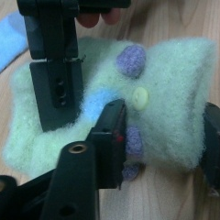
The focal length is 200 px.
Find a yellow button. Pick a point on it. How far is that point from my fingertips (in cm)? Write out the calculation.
Where the fingertips would meet: pixel (158, 123), depth ≈ 11.4 cm
Yellow button: pixel (139, 97), depth ≈ 9.0 cm
Forward = object depth − fingertip depth = 9.0 − 11.4 = -2.4 cm
Right of the fingertips ≈ -1.0 cm
Down from the fingertips ≈ -1.3 cm
Straight-line distance = √(forward² + right² + down²) = √((-2.4)² + (-1.0)² + (-1.3)²) = 2.9 cm
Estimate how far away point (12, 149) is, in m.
0.096
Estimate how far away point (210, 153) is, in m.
0.074
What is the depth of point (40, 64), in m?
0.084
